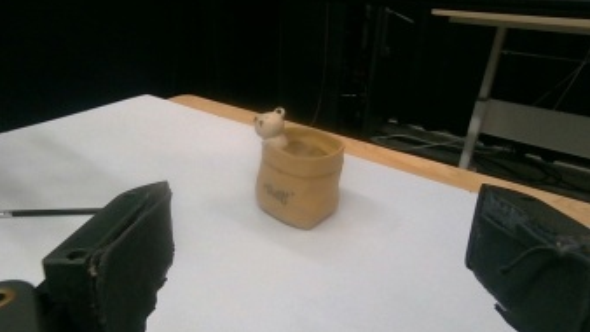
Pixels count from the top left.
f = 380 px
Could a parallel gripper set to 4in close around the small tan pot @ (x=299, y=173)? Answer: Yes.
